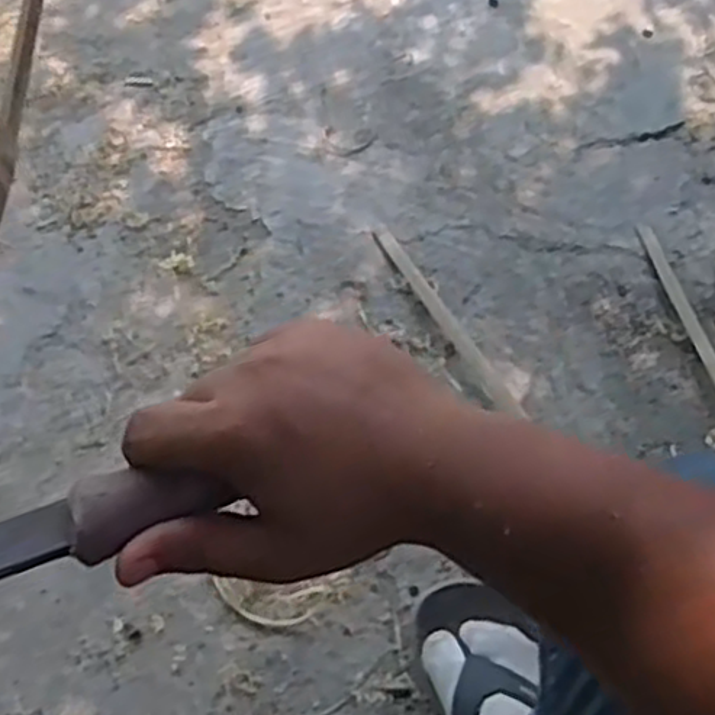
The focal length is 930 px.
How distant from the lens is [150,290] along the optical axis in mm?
1072

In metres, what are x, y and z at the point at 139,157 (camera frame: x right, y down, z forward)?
(-0.272, -0.255, 1.189)

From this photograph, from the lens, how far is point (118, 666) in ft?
2.752

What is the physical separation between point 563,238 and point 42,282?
0.604m

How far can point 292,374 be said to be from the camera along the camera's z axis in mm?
363

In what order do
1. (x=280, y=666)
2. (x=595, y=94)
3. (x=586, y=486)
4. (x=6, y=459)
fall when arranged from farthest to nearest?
(x=595, y=94), (x=6, y=459), (x=280, y=666), (x=586, y=486)

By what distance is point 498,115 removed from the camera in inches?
48.37

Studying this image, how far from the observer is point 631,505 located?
13.41 inches

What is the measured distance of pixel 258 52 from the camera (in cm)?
130.7

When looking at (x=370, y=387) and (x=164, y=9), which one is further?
(x=164, y=9)

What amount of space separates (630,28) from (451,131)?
35.7 cm

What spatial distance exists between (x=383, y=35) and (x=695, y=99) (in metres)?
0.454

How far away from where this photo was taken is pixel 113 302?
1.060m

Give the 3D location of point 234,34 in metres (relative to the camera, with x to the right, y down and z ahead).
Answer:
(-0.175, -0.467, 1.334)

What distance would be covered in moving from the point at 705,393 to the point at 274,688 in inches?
21.06

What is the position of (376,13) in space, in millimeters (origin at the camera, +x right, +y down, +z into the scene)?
(30, -512, 1357)

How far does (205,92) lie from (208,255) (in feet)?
0.966

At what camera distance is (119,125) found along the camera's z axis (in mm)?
1226

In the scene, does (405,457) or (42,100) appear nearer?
(405,457)

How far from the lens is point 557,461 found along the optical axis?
1.150 feet

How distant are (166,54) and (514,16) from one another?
50.9 cm

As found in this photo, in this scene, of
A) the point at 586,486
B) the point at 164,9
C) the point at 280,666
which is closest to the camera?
the point at 586,486

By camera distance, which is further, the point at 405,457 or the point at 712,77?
the point at 712,77
